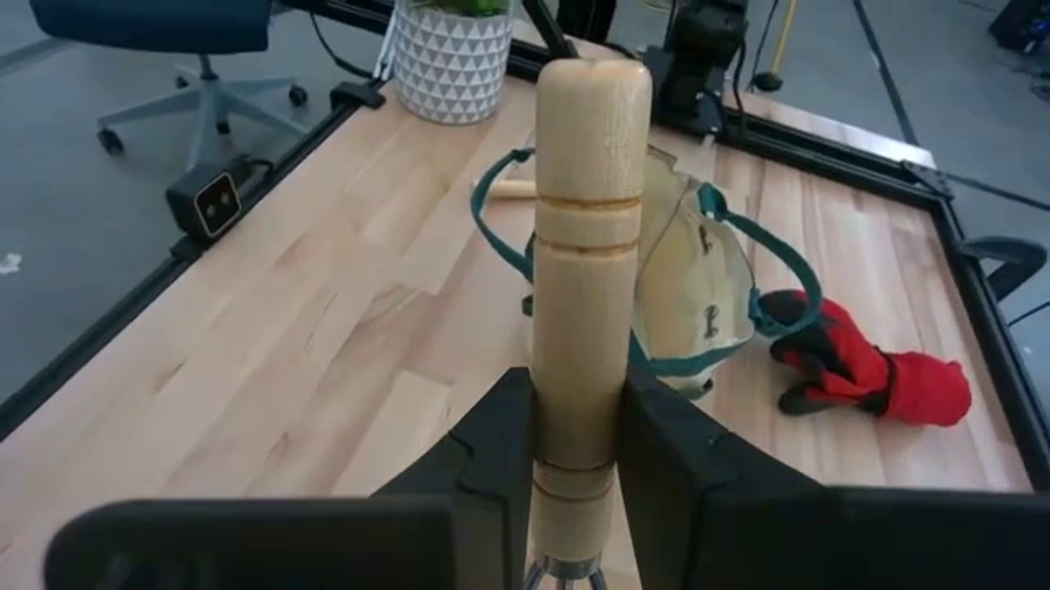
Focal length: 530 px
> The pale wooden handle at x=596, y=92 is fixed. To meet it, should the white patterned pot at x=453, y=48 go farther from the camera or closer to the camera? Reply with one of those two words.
closer
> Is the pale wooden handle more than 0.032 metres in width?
no
